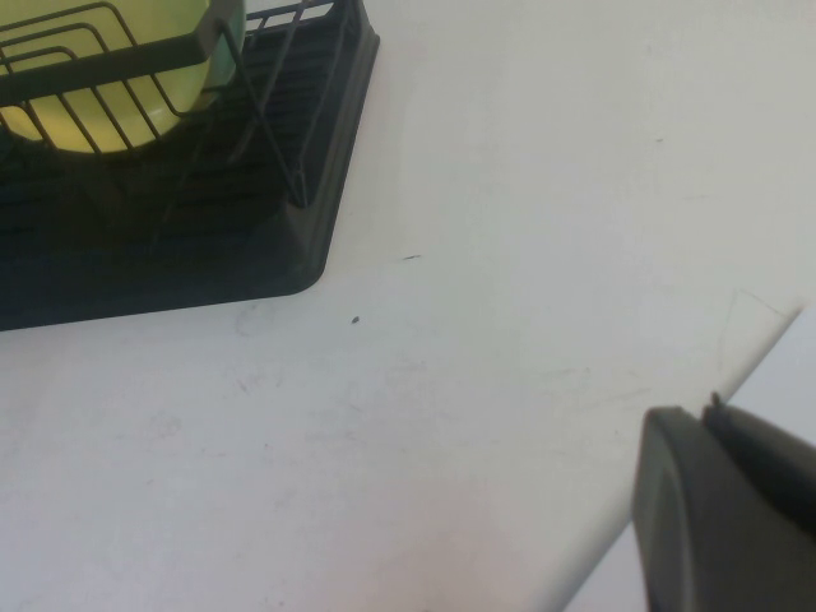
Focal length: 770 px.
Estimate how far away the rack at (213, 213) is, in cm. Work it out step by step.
Actual span ~ 12.7 cm
Edges: (189, 33), (189, 305)
Span in the image = 305 - 33 = 272 px
Depth = focal length * actual span / span in the image = 770 * 12.7 / 272 = 36.0 cm
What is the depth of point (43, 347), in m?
0.394
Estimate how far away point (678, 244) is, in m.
0.337
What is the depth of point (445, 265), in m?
0.363
